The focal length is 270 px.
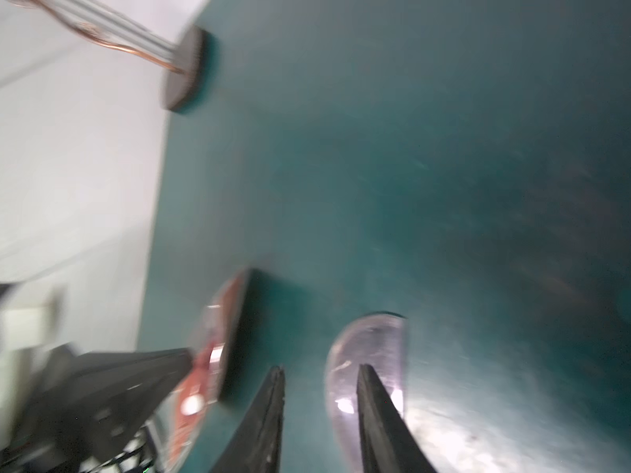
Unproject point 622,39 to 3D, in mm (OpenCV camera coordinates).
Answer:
(119, -71, 103)

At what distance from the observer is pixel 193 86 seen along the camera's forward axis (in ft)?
1.566

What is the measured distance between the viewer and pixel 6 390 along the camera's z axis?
0.161 m

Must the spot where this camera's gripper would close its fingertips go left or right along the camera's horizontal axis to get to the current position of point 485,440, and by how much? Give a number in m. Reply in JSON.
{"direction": "right", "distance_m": 0.077}

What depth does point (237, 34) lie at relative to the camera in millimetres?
376

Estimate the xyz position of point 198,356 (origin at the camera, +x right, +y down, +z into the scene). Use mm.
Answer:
(-103, 98, 232)

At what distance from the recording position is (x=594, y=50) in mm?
109

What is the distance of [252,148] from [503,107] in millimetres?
244

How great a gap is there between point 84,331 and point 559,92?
2.817ft

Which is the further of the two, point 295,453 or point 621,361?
point 295,453

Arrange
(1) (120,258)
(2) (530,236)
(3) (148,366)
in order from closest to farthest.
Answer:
(2) (530,236) → (3) (148,366) → (1) (120,258)

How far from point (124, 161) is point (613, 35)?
77.7 centimetres

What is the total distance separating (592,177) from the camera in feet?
0.346

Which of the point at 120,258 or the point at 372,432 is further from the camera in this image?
the point at 120,258

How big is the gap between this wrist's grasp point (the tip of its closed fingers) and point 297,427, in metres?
0.142

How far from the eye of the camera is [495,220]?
12.7 centimetres

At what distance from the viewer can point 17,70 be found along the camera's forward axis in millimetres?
496

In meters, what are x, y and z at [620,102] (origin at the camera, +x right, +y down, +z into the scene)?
(0.116, -0.048, 0.102)

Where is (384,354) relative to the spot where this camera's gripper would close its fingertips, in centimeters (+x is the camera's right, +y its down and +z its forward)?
(4.2, 1.6, 6.5)

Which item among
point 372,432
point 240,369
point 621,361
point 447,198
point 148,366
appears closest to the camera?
point 372,432

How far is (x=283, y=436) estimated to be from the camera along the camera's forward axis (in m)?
0.217

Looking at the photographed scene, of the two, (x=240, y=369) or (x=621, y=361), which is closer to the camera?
(x=621, y=361)

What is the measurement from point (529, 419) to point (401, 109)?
162mm

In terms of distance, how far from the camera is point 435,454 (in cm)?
13.6

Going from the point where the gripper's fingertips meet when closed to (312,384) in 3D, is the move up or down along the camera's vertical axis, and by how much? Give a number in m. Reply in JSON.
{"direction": "down", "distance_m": 0.054}

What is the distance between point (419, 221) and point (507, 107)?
6.5cm

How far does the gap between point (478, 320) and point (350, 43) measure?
20.3cm
